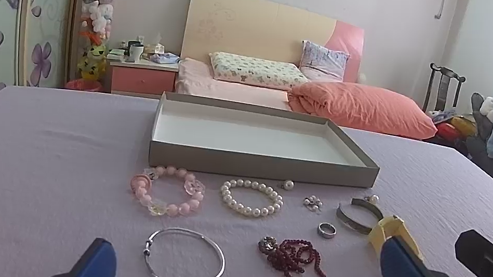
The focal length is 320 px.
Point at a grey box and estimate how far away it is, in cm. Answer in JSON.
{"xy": [359, 171], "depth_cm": 44.0}
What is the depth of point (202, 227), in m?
0.305
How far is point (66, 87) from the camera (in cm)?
183.6
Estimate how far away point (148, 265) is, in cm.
24.2
